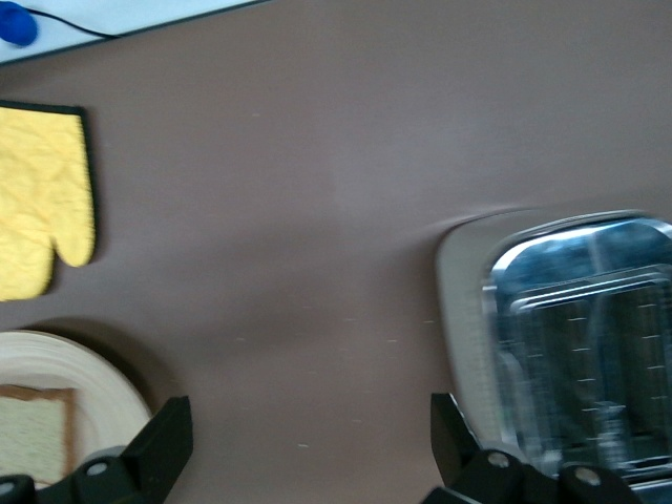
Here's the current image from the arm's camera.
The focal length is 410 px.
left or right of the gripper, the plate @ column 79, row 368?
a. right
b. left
b
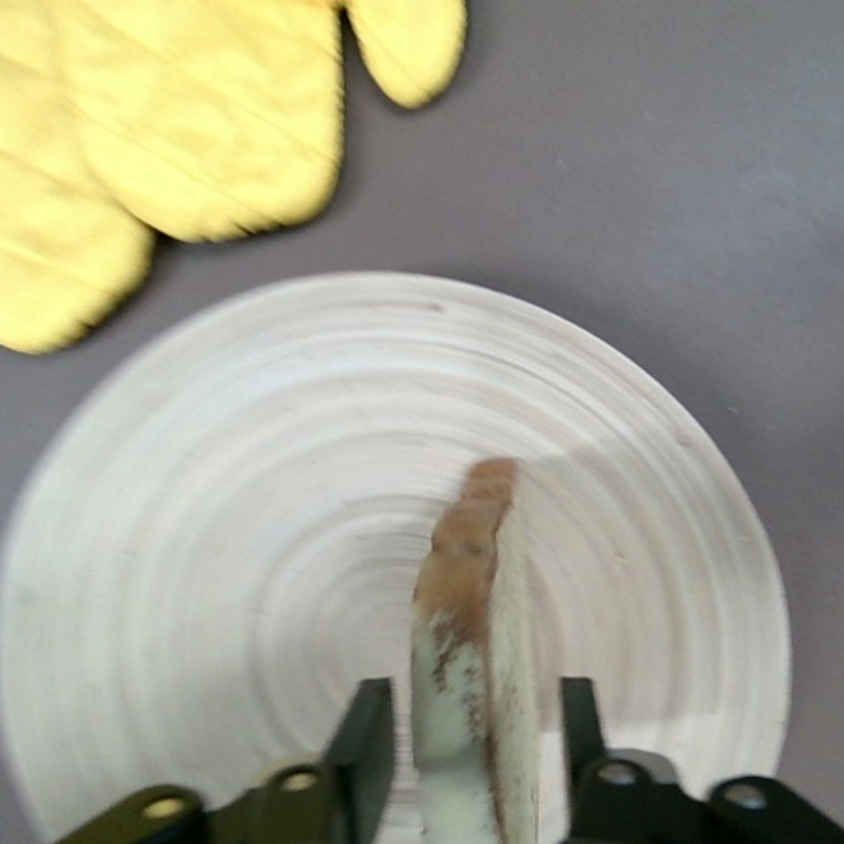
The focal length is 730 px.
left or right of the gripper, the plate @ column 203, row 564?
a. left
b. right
a
